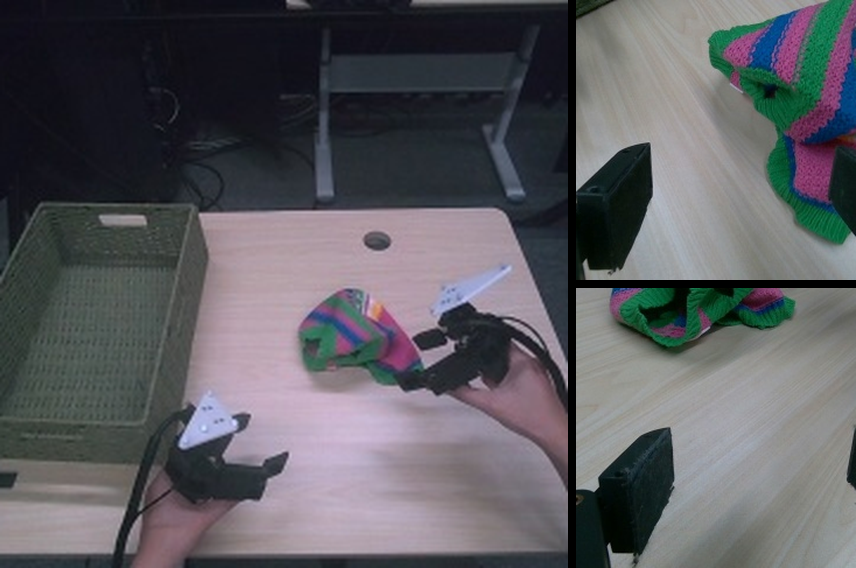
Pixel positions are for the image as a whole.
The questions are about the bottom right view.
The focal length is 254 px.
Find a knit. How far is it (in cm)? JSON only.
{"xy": [696, 306], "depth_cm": 20.0}
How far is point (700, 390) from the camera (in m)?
0.199
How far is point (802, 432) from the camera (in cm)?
18.7
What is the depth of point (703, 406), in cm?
19.0
